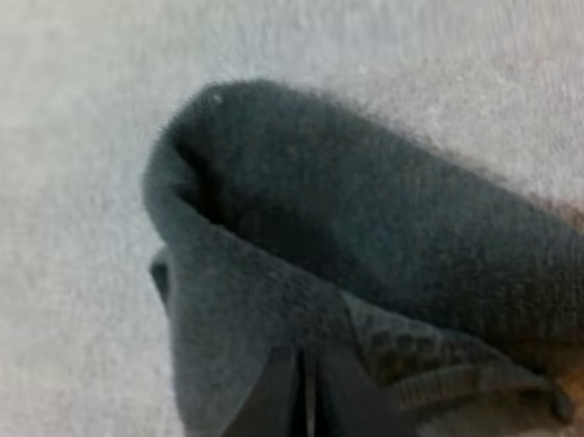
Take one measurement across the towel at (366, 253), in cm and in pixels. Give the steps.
Actual size ≈ 19.9 cm
Edges: (151, 272), (580, 235)
Size in pixels = √((580 − 151)² + (272 − 235)²) = 431 px
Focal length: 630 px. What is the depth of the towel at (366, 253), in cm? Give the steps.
Depth = focal length × actual size ÷ size in pixels = 630 × 19.9 ÷ 431 = 29.1 cm
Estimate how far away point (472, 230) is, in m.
0.257
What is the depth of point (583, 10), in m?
0.248
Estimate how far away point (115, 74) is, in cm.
37.4
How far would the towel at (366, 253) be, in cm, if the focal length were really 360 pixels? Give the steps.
Depth = focal length × actual size ÷ size in pixels = 360 × 19.9 ÷ 431 = 16.6 cm
